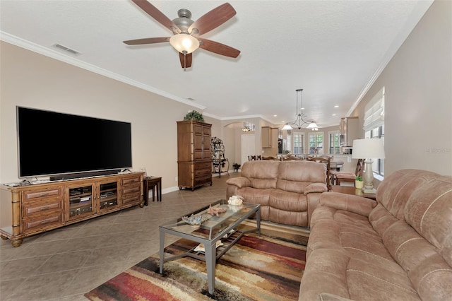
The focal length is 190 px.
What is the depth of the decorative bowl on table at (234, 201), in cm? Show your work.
Edge pixels: (227, 200), (243, 200)
True size ≈ 21.1 cm
Size in the image = 243 - 227 = 16 px
Distance from the camera = focal length · true size / size in the image = 190 · 21.1 / 16 = 250.6 cm
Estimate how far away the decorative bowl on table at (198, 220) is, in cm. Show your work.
Edge pixels: (182, 219), (211, 217)
True size ≈ 30.5 cm
Size in the image = √((211 - 182)² + (219 - 217)²) = 29 px
Distance from the camera = focal length · true size / size in the image = 190 · 30.5 / 29 = 199.8 cm
